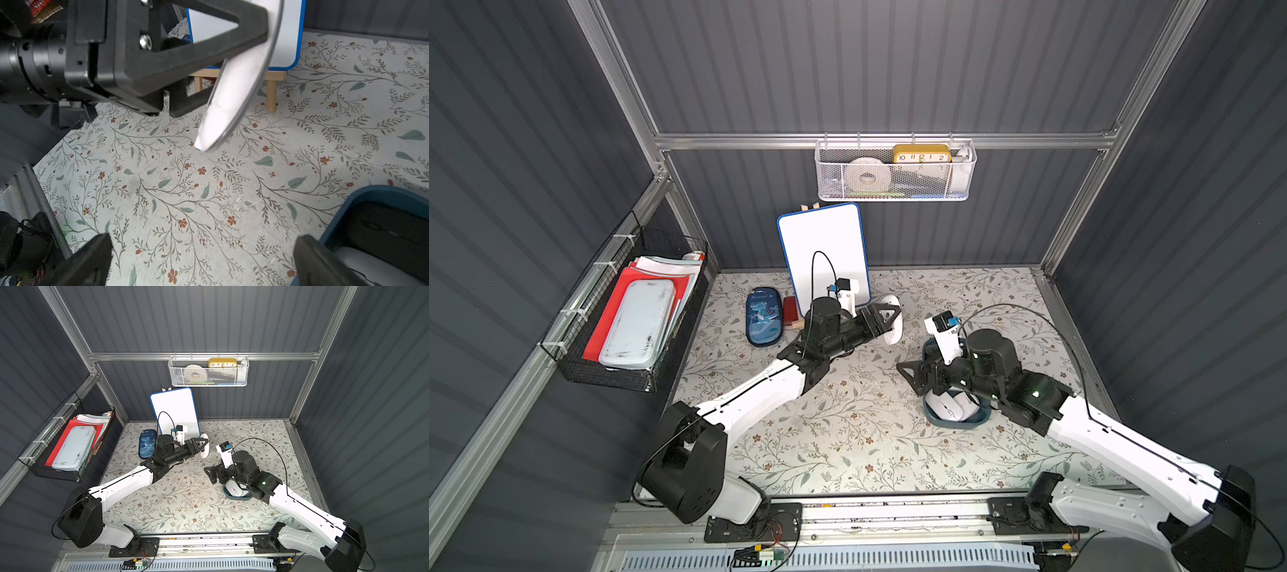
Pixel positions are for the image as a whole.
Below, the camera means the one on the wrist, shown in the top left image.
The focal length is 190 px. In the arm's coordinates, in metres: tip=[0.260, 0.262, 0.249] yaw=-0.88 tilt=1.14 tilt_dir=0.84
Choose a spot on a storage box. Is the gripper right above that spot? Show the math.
Storage box: pixel (356, 196)
Going straight down, the gripper lands at: (256, 276)
Gap right in the image ~ 0.135 m
Gap up in the image ~ 0.069 m
Image right, in the arm's axes = (cos(yaw), sin(yaw)) = (cos(-0.88), sin(-0.88)) = (0.637, -0.771)
Image up, in the arm's axes = (-sin(yaw), cos(yaw)) = (0.771, 0.637)
Move = gap right * image right + gap up * image up = 0.135 * (0.637, -0.771) + 0.069 * (0.771, 0.637) = (0.139, -0.060) m
Goal = tip + move = (0.260, 0.262) + (0.139, -0.060) = (0.399, 0.202) m
Length of the move = sqrt(0.139**2 + (-0.060)**2) = 0.151 m
Lined up (within 0.02 m)? 0.151 >= 0.02, so no
